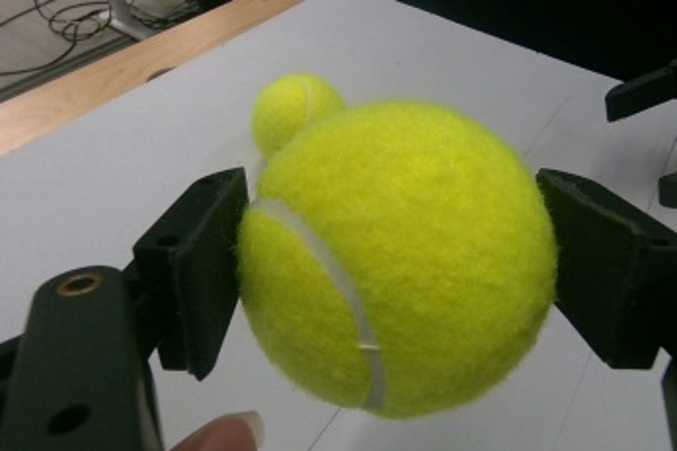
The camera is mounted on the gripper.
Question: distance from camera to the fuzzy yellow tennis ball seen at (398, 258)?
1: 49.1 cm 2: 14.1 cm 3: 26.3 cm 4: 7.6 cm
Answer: 4

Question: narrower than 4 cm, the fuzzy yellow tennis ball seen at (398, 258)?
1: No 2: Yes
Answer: 1

